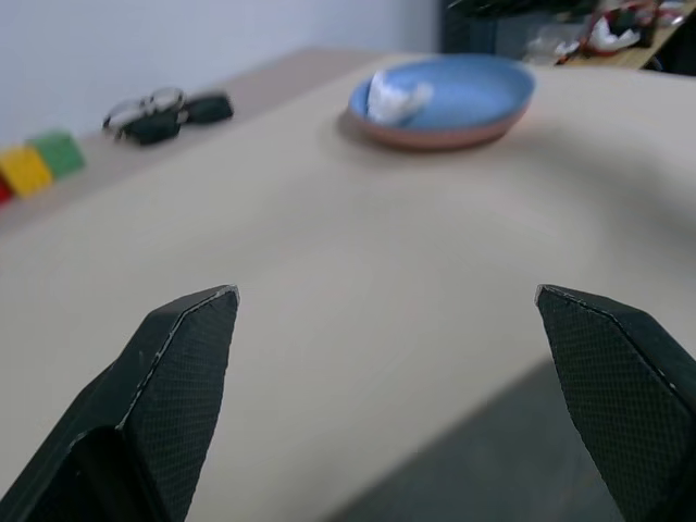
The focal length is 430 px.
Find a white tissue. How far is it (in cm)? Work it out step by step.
Position in the image: (389, 103)
Edge pixels: (368, 94), (421, 108)
Apparent size = sqrt((421 - 368)^2 + (108 - 94)^2) = 55 px
Real size ≈ 6.1 cm
Depth = focal length * real size / apparent size = 430 * 6.1 / 55 = 47.7 cm
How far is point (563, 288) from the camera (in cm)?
9.8
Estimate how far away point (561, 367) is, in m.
0.09
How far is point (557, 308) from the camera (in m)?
0.09
